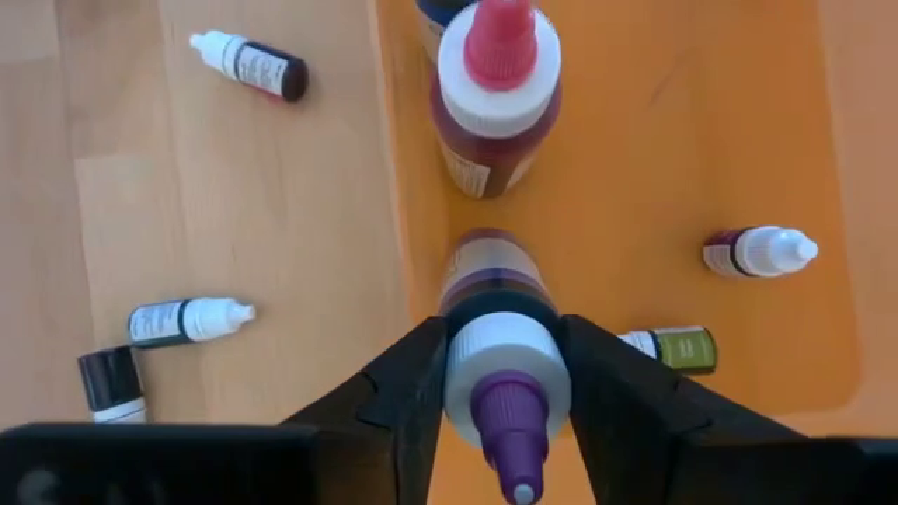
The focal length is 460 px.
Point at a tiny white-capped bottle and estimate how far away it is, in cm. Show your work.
Location: (194, 320)
Edge pixels: (128, 328), (254, 312)
Apparent size = √((254 - 128)² + (328 - 312)²) = 127 px
Physical size ≈ 5.0 cm
Distance = focal length · physical size / apparent size = 460 · 5.0 / 127 = 18.1 cm
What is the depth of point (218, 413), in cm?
19.7
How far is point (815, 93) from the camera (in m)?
0.189
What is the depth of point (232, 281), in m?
0.198
